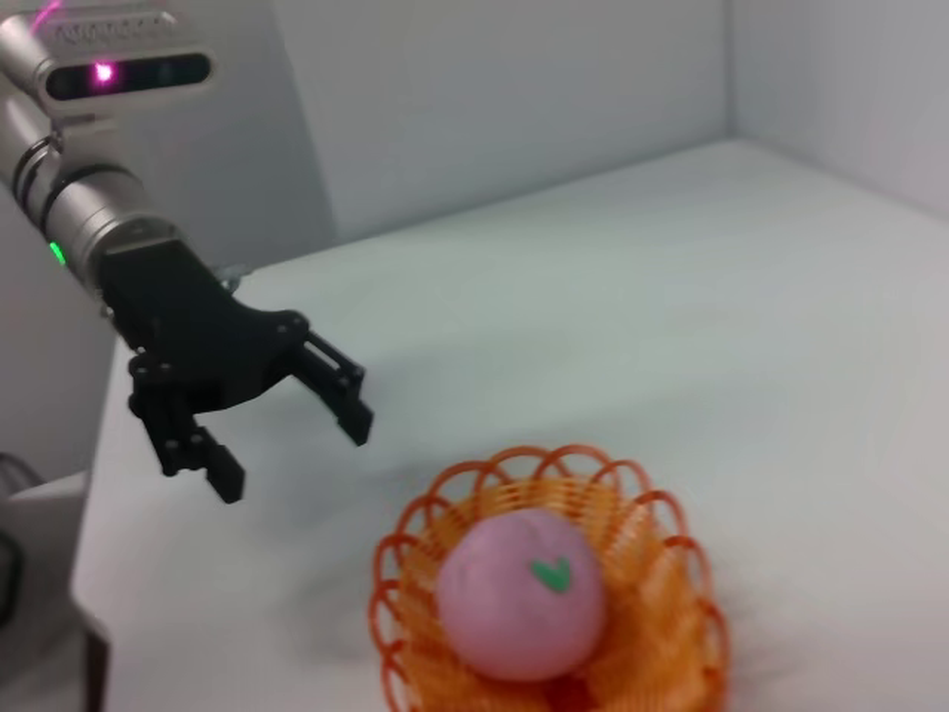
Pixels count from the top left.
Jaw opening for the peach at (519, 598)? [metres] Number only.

0.060

